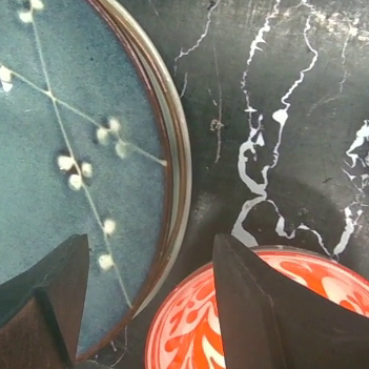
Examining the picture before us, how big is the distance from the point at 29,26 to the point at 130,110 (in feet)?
0.191

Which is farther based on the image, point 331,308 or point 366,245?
point 366,245

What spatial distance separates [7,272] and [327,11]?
20.2cm

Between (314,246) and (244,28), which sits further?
(314,246)

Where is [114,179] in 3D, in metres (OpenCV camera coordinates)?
(-0.032, -0.002, 0.202)

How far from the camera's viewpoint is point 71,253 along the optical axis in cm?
11.8

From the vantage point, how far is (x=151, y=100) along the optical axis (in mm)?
180

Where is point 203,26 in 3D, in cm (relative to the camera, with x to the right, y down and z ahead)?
(0.9, -7.8, 22.5)

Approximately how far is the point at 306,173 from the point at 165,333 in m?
0.105

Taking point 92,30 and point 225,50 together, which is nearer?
point 92,30

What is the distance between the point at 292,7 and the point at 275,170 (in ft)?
0.258

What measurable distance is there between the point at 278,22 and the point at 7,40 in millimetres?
126

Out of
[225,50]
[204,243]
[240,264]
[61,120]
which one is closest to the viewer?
[240,264]

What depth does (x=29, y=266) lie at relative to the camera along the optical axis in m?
0.225

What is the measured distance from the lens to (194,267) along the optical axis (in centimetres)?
25.6

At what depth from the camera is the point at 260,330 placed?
84 millimetres

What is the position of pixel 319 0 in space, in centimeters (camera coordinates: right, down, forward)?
(6.3, -8.5, 21.5)

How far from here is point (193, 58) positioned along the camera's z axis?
22.9 cm

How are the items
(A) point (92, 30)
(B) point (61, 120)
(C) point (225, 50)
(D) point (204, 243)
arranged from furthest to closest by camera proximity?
(D) point (204, 243)
(C) point (225, 50)
(B) point (61, 120)
(A) point (92, 30)

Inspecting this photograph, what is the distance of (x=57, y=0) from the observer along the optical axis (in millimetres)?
180

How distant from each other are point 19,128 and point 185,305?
0.374ft

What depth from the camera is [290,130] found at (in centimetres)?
23.1

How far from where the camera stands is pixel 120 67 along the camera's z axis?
0.596ft
